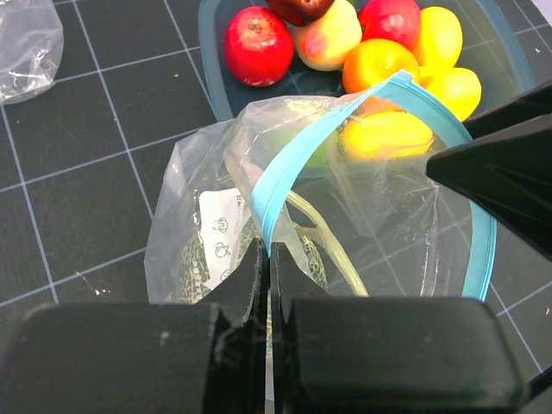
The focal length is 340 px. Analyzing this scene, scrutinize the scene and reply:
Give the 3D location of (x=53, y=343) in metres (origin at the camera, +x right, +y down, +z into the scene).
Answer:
(-0.021, 0.013, 0.032)

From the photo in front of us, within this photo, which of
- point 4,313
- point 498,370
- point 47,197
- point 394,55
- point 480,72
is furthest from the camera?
point 480,72

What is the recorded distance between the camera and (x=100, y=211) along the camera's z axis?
337 mm

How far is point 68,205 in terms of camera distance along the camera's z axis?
1.093 ft

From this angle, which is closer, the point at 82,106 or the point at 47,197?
the point at 47,197

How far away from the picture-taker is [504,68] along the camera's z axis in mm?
400

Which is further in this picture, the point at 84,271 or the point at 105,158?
the point at 105,158

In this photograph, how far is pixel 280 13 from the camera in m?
0.336

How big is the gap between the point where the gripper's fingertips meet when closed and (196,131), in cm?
26.9

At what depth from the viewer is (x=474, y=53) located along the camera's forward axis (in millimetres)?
425

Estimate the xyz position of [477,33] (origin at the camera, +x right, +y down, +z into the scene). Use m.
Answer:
(0.250, -0.219, 0.417)

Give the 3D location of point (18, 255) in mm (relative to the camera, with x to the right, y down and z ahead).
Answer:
(-241, 44, 312)

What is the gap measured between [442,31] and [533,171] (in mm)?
340

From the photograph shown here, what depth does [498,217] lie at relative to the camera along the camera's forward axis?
16.4 cm

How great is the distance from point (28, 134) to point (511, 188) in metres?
0.420

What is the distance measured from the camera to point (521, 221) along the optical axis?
15.7 centimetres

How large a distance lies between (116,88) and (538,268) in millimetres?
537

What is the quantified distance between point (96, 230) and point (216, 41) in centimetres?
22.1

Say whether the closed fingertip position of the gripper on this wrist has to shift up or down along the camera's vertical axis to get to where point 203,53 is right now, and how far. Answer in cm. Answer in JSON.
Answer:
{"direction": "up", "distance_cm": 16.6}

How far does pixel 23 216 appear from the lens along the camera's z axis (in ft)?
1.060

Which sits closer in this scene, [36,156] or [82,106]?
[36,156]

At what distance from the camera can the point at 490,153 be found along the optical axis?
15.2 centimetres

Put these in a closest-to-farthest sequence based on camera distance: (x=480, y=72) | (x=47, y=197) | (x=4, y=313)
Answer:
(x=4, y=313)
(x=47, y=197)
(x=480, y=72)

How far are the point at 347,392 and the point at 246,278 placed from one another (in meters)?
0.074

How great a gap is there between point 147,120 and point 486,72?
0.416 m

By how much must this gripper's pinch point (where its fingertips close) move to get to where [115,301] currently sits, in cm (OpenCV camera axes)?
(-14.8, 6.8, 16.4)

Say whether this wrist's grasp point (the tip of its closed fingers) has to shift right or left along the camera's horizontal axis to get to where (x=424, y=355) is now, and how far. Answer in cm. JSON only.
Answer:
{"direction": "right", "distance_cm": 1.7}
